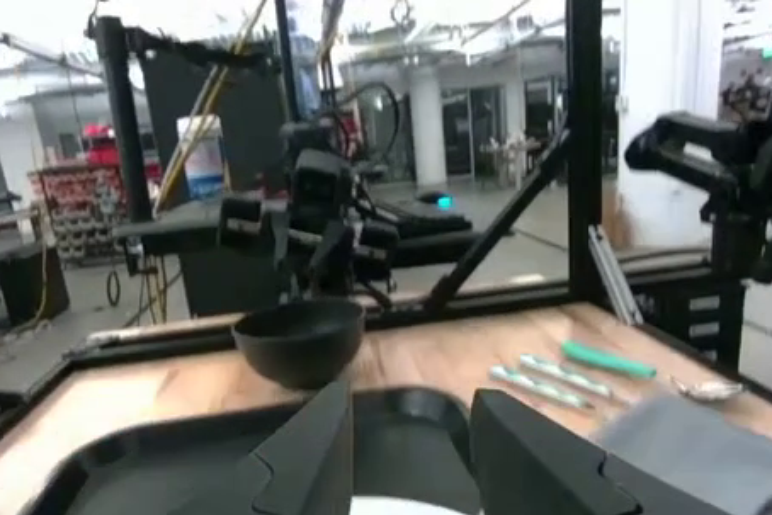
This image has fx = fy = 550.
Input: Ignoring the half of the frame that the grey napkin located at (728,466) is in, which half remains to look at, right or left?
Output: left
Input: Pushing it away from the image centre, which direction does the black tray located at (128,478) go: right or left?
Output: left
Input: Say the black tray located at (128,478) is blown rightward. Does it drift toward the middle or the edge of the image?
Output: the middle
